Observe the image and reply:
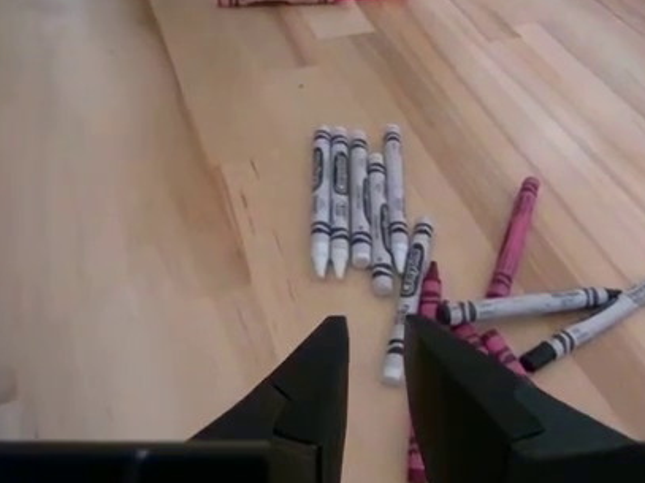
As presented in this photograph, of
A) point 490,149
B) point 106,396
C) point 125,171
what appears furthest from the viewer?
point 490,149

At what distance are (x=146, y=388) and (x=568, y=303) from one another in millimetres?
170

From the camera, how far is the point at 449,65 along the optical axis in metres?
0.32

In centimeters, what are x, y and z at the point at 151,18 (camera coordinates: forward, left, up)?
(33.4, 11.0, 14.4)

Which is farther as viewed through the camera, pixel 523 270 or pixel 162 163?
pixel 162 163

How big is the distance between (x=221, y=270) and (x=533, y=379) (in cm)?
13.4

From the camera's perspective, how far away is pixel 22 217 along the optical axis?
0.759ft

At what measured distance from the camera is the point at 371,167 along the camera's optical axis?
0.26 meters

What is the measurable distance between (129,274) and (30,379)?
0.05m

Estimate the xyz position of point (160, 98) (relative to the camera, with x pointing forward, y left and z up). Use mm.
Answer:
(287, 89, 79)

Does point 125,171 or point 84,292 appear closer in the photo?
point 84,292

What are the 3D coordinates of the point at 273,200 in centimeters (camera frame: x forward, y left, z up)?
(24.7, 2.3, 2.0)

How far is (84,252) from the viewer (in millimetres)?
222

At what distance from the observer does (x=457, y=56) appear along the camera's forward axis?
0.33m

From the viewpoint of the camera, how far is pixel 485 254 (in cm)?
23.5

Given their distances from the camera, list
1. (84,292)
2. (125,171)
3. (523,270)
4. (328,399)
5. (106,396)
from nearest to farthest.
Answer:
(328,399), (106,396), (84,292), (523,270), (125,171)

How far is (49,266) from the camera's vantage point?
0.22 m

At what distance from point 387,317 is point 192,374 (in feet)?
0.26

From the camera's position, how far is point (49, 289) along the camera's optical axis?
211mm

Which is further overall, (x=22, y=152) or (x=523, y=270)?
(x=22, y=152)

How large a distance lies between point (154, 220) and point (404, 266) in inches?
4.49

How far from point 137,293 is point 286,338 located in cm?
6.4

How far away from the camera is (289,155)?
26.5 cm
